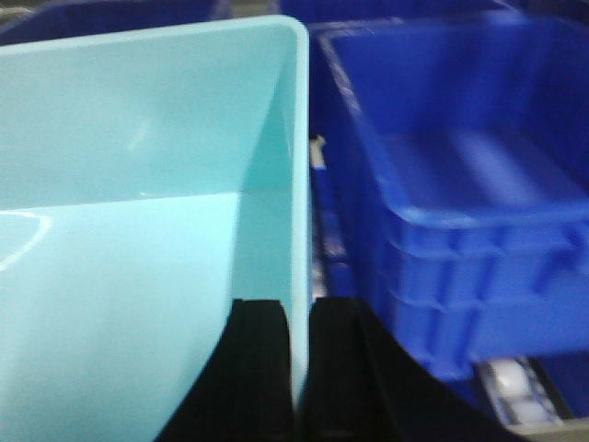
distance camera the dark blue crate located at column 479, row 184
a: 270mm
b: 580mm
b
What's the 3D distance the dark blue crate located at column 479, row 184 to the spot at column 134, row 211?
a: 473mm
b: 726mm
a
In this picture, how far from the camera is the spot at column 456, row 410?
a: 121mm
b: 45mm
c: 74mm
c
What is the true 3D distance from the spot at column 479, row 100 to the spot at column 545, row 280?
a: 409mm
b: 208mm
a
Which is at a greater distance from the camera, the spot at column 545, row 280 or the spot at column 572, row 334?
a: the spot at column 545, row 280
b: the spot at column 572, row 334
b
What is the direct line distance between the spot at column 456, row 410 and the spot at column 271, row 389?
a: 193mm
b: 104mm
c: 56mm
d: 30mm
d
